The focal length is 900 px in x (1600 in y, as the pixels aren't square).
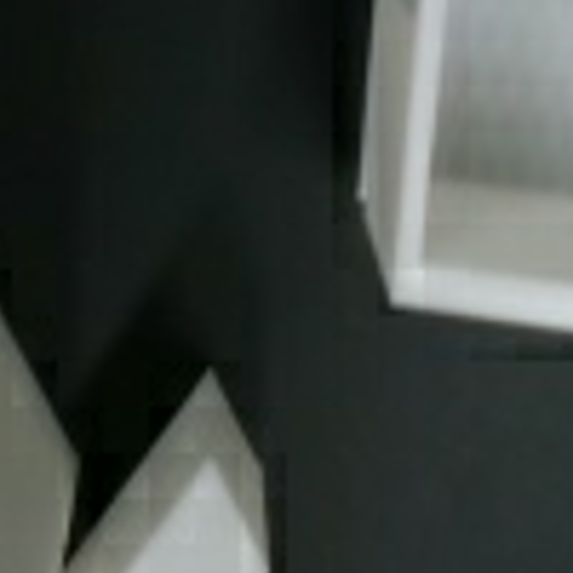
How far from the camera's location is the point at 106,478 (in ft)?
0.738

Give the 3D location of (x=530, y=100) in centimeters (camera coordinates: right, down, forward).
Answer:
(5.4, -2.4, 21.4)

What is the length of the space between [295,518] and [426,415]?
1.39 inches

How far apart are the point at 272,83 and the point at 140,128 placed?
3.1 centimetres

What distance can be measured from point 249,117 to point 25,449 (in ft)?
0.222

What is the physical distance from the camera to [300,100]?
21.3cm

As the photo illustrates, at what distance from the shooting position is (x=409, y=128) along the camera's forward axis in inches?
6.77

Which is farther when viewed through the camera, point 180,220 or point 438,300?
point 180,220

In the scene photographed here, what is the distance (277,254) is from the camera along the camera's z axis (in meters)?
0.219

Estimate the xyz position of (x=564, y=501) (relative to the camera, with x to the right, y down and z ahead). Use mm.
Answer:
(68, 30, 236)

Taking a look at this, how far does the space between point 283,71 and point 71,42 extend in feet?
0.162

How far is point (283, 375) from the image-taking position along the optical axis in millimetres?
224

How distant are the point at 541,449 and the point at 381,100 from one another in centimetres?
7.0

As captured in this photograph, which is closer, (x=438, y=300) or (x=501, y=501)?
(x=438, y=300)

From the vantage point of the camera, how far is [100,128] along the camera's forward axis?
210mm

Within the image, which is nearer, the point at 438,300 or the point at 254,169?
the point at 438,300

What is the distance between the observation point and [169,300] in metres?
0.218

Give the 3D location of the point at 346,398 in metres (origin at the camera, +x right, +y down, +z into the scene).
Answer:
(0.015, 0.015, 0.226)

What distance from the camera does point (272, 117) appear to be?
0.213 meters

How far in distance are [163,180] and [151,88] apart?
13 millimetres

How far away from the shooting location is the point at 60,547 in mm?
198
